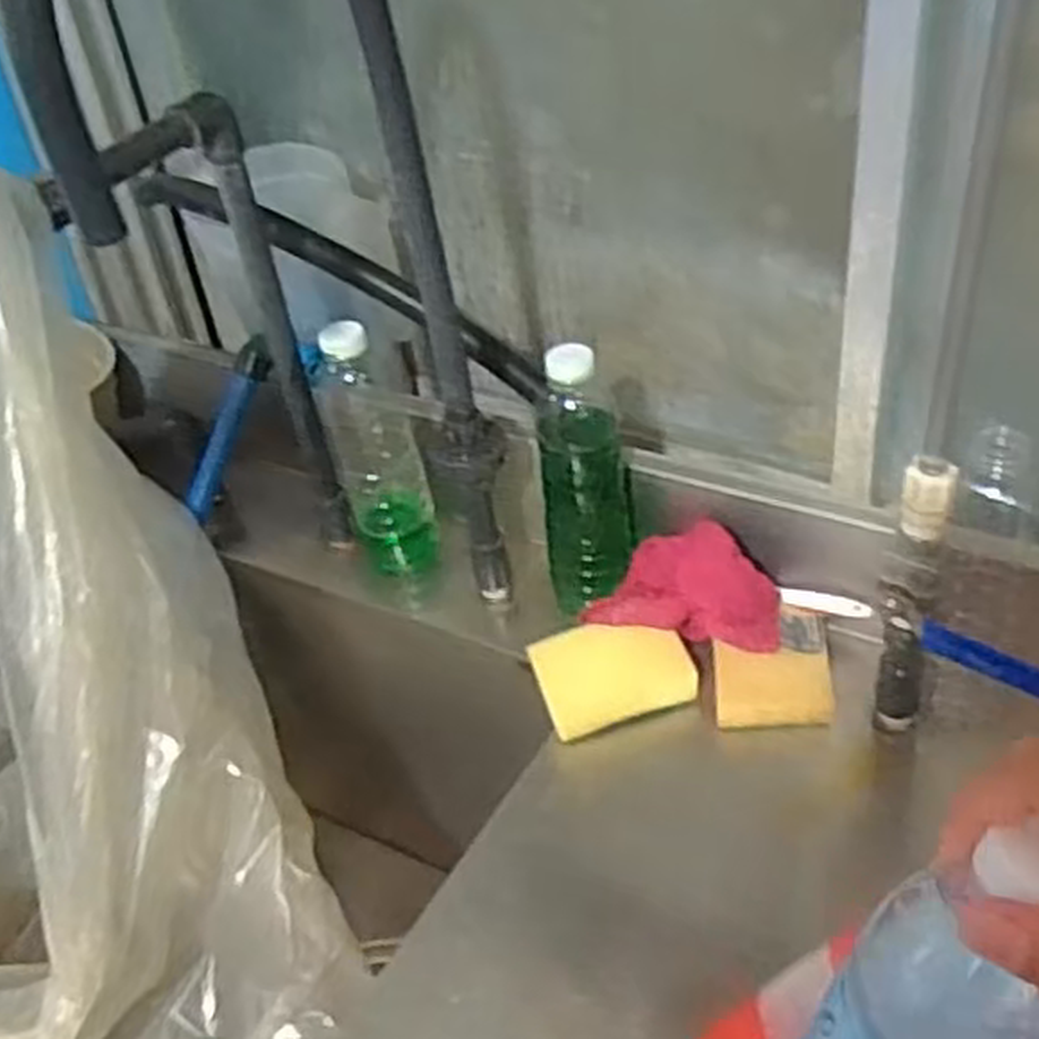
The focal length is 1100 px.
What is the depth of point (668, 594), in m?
0.734
